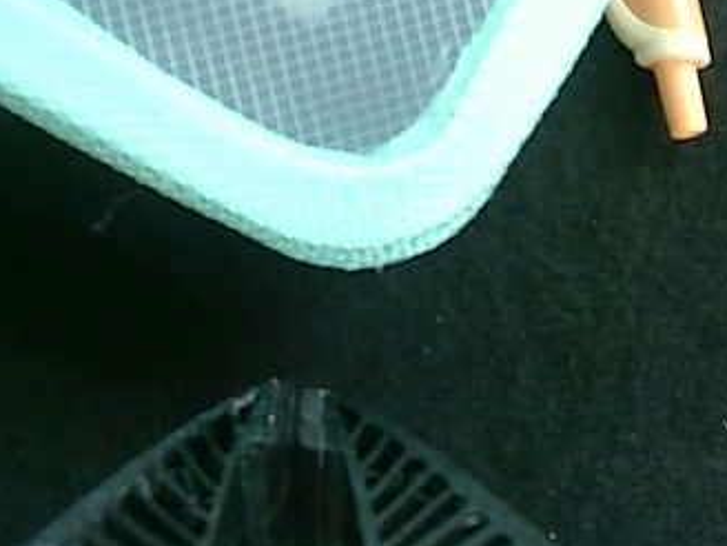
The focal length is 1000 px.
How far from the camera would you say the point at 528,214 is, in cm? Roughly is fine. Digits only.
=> 17
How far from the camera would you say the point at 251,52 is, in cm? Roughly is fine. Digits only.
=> 16
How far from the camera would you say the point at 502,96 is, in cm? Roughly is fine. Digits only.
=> 13
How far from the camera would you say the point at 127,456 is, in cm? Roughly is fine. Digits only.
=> 15
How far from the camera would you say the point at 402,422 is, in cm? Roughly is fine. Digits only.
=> 16
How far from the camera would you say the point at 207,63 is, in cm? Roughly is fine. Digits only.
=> 16
